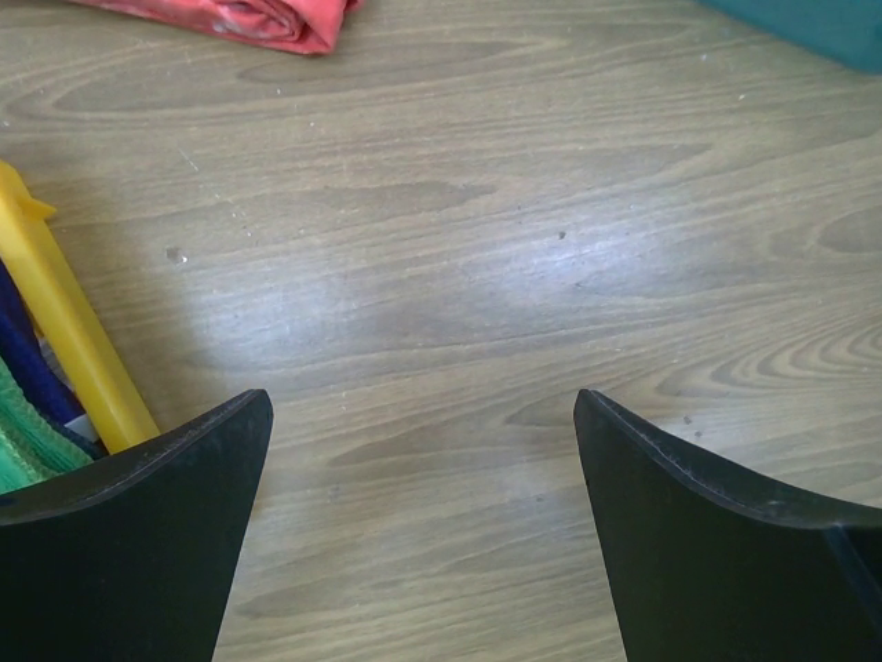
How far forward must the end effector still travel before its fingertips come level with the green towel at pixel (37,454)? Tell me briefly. Roughly 10 mm ahead of the tips.
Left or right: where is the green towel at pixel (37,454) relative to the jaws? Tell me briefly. left
